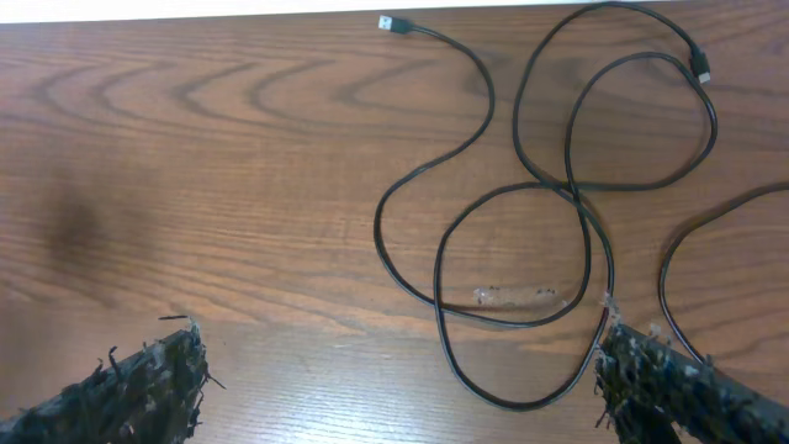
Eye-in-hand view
My hand camera: how far up or down to the small plug at (398, 25) from my aim in centimeters? Round it. Use signs: + is down.
Answer:
-8
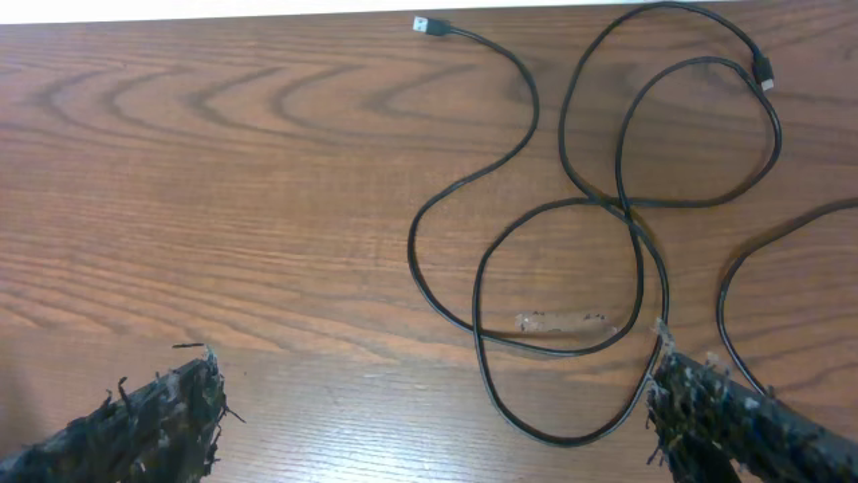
My hand camera: how far up or down to the small plug at (764, 74) from my aim in centimeters? Round it. Use signs: + is down.
Answer:
-5
